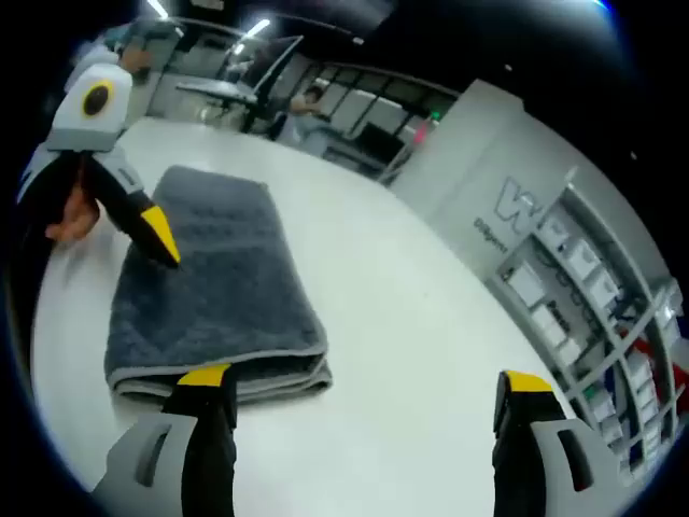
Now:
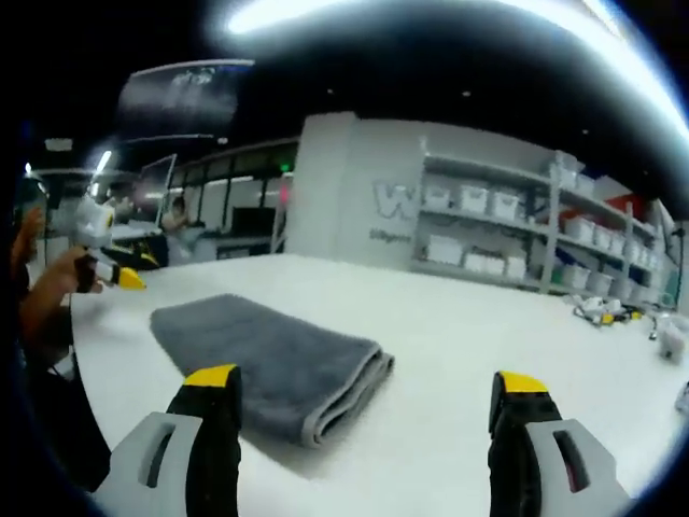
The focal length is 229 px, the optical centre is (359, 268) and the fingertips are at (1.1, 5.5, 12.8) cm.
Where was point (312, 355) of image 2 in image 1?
[242, 304]
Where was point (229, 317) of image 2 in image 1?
[230, 207]
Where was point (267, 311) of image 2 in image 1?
[271, 223]
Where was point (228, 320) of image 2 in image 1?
[223, 209]
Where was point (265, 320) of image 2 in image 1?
[254, 229]
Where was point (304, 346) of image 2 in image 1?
[254, 284]
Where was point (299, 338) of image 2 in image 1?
[260, 272]
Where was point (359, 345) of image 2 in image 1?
[304, 330]
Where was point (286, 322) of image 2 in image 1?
[272, 246]
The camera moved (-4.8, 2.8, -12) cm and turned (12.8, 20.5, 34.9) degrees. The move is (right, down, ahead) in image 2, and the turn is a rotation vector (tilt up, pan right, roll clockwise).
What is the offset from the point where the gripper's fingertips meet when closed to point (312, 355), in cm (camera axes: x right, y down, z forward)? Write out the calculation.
Same point in image 1: (242, 304)
Lens distortion: small
Corrected for the turn = (242, 304) rotated by (-12.8, -20.5, -34.9) degrees = (177, 496)
Parallax in y = 496 - 355 = 141 px
Pixels from centre = 496 - 268 = 228 px
Depth = (focal length · move down - pixels from centre · move ahead) / parallax = (229 · 2.8 - 228 · (-12)) / 141 = (641.2 - (-2736)) / 141 = 3377.2 / 141 = 24.0 cm
Right of the camera ≈ -5.3 cm
Down from the camera ≈ 9.8 cm
From the fingertips = (right, down, depth) - fingertips = (-5.3, 9.8, 24.0) - (1.1, 5.5, 12.8) = (-6.4, 4.3, 11.2) cm
Between the fingers? no
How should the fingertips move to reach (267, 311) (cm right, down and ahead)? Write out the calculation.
Same point in image 1: (271, 223)
Lens distortion: small
Corrected for the turn = (271, 223) rotated by (-12.8, -20.5, -34.9) degrees = (163, 370)
Parallax in x = 163 - 267 = -104 px
Pixels from centre = 163 - 359 = -196 px
Depth = (focal length · move right - pixels from centre · move ahead) / parallax = (229 · (-4.8) - (-196) · (-12)) / (-104) = (-1099.2 - 2352) / (-104) = -3451.2 / (-104) = 33.2 cm
Right of the camera ≈ -14.3 cm
Down from the camera ≈ 6.7 cm
From the fingertips = (right, down, depth) - fingertips = (-14.3, 6.7, 33.2) - (1.1, 5.5, 12.8) = (-15.4, 1.2, 20.4) cm
Between the fingers? no
